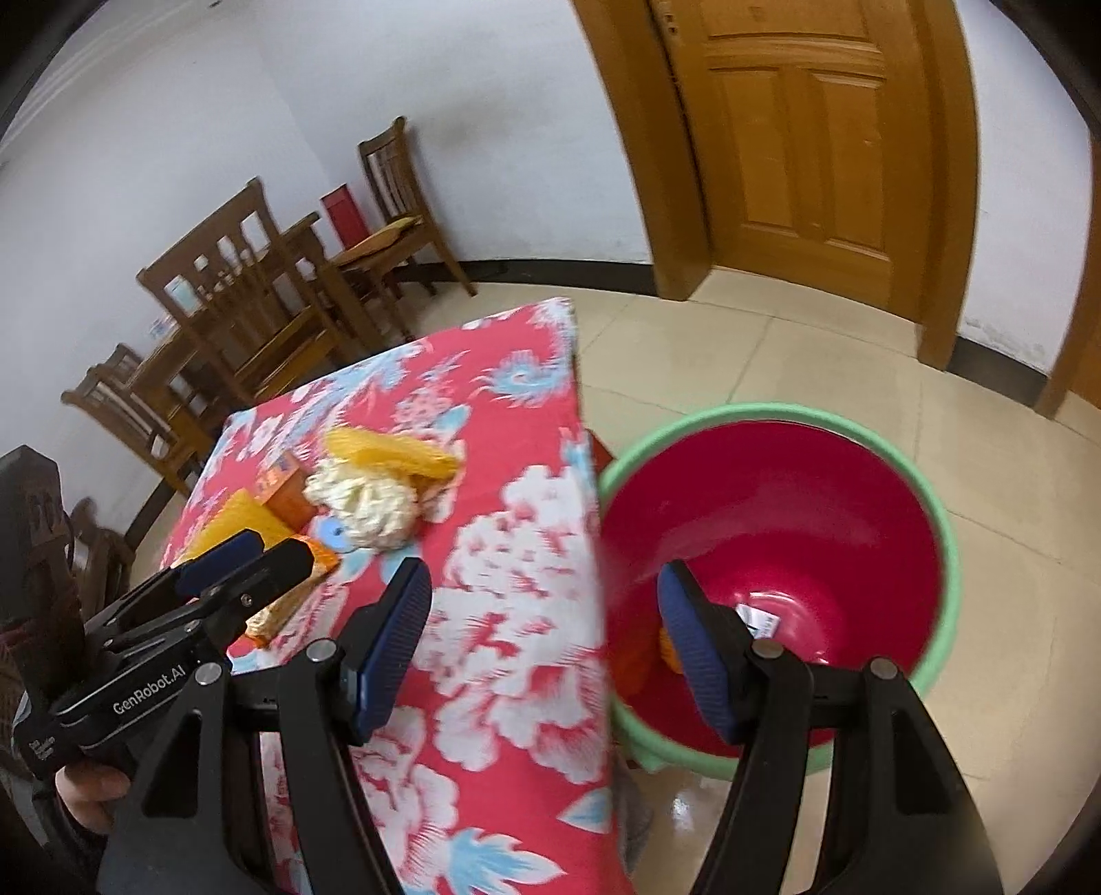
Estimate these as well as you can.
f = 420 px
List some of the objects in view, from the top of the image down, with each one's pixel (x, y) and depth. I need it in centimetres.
- wooden chair: [390, 174], 150.3 cm
- red box: [347, 220], 188.5 cm
- wooden chair: [264, 328], 97.6 cm
- yellow plastic package: [424, 465], 27.5 cm
- orange box: [280, 487], 29.5 cm
- red plastic basin: [806, 518], 31.2 cm

